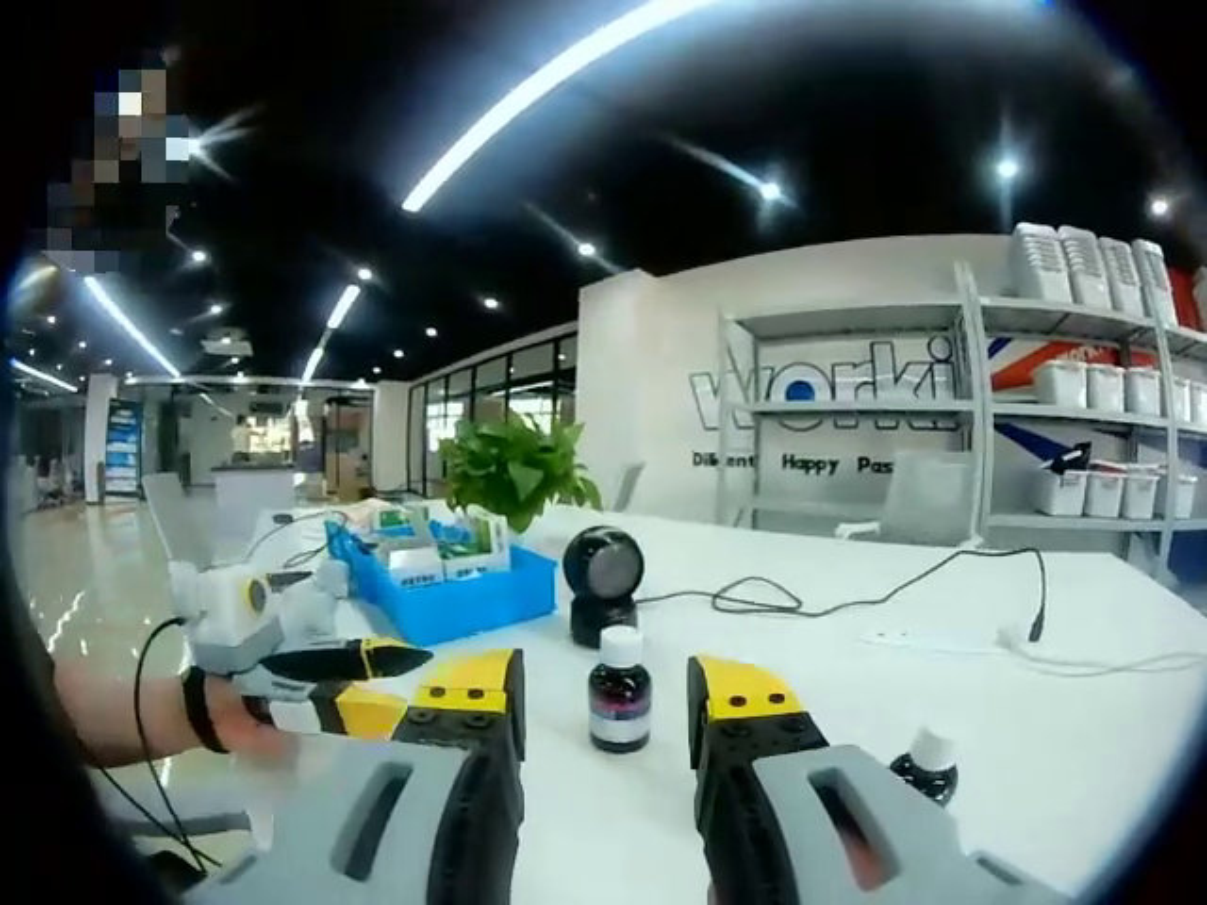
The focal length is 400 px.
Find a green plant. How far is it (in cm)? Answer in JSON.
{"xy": [513, 466], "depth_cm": 73.1}
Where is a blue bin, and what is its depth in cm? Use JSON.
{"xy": [446, 611], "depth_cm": 40.3}
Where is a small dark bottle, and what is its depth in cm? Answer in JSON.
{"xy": [617, 687], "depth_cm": 24.4}
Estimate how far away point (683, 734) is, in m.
0.263
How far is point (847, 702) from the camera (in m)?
0.273
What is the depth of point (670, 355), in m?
3.159
